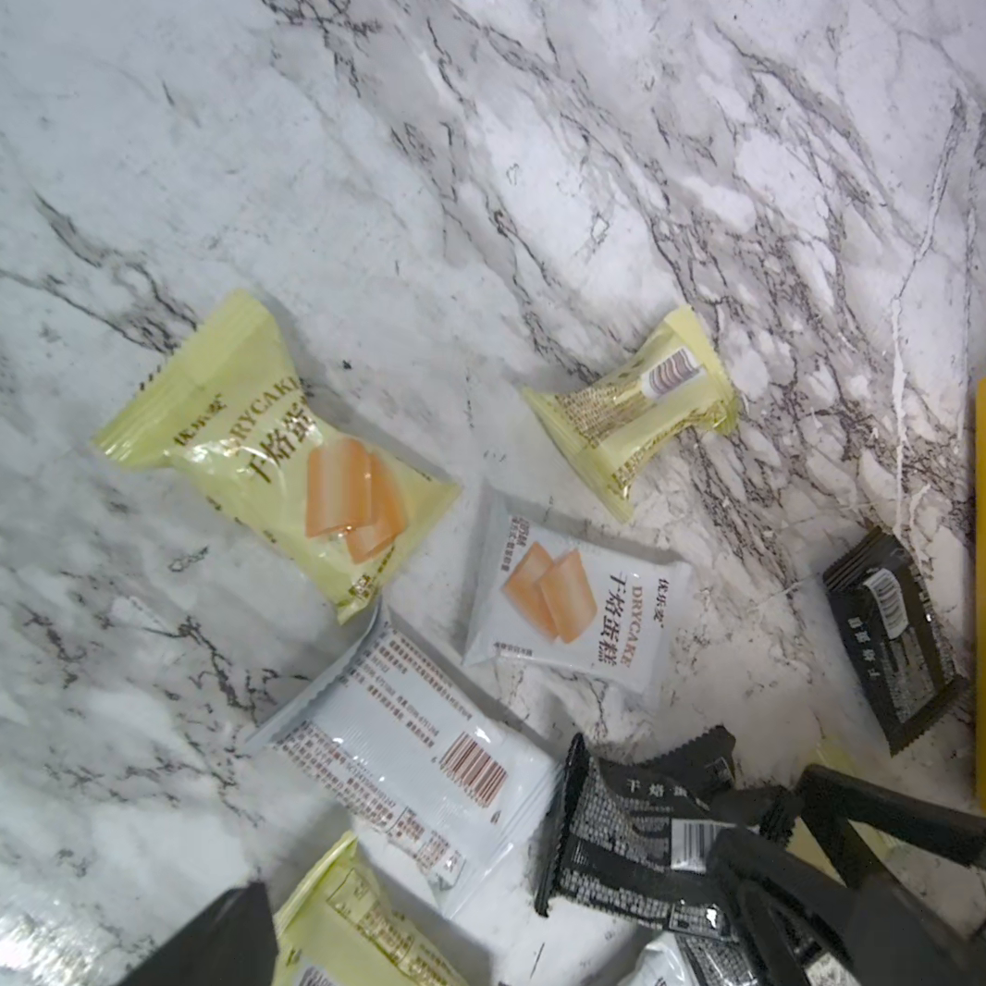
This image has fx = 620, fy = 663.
open gripper how much for the black packet at <895, 641>?
A. 1.5 in
B. 0.9 in
Answer: A
Estimate depth: the black packet at <895, 641>.
A. 4.0 in
B. 10.1 in
C. 15.9 in
D. 6.4 in
Answer: B
What's the distance to the pale yellow packet at <223, 422> from the camera position?
A. 6.1 in
B. 2.1 in
C. 3.6 in
D. 10.3 in
Answer: A
